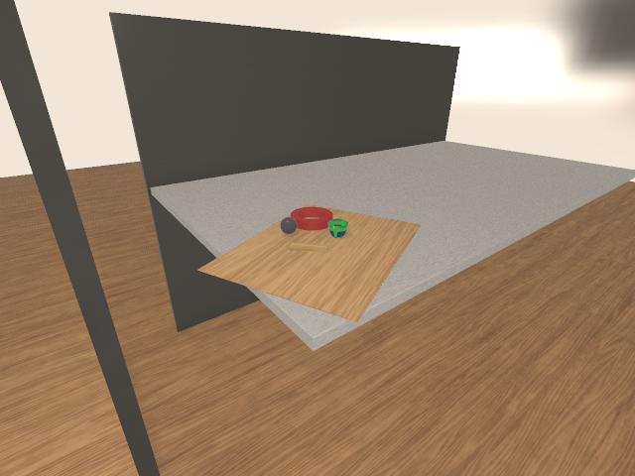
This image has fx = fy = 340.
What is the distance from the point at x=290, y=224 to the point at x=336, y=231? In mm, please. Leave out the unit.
116

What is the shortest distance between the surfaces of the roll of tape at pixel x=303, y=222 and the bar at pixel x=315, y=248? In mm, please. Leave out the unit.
84

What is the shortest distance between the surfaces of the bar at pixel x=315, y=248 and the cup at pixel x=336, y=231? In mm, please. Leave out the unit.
46

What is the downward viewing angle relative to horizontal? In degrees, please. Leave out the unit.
25

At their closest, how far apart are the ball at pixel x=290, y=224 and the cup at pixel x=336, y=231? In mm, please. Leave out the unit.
78

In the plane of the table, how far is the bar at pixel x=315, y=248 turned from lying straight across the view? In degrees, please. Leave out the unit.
9

